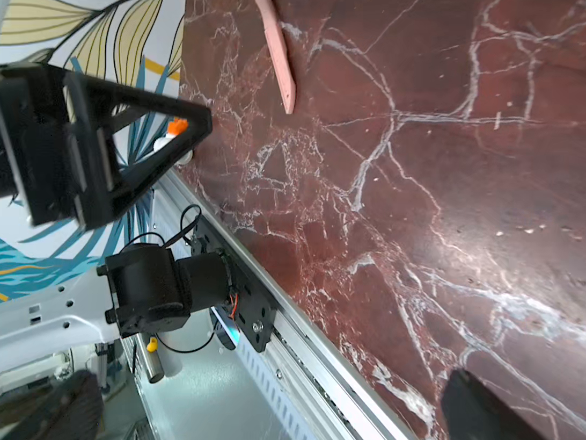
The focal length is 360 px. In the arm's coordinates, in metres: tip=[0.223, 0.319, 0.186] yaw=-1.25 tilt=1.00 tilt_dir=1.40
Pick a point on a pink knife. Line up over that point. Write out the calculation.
Pink knife: pixel (271, 26)
Spot straight below the gripper: (530, 269)
Offset right in the image ≈ -0.220 m
Offset up in the image ≈ 0.179 m
Image right, in the arm's axes = (cos(yaw), sin(yaw)) = (cos(-1.25), sin(-1.25)) = (0.315, -0.949)
Image up, in the arm's axes = (-sin(yaw), cos(yaw)) = (0.949, 0.315)
Move = offset right × image right + offset up × image up = -0.220 × (0.315, -0.949) + 0.179 × (0.949, 0.315) = (0.101, 0.265) m
Goal = tip + move = (0.223, 0.319) + (0.101, 0.265) = (0.324, 0.584) m
Distance to move = √(0.101² + 0.265²) = 0.284 m
Lined up before moving (within 0.02 m)? 0.284 ≥ 0.02, so no
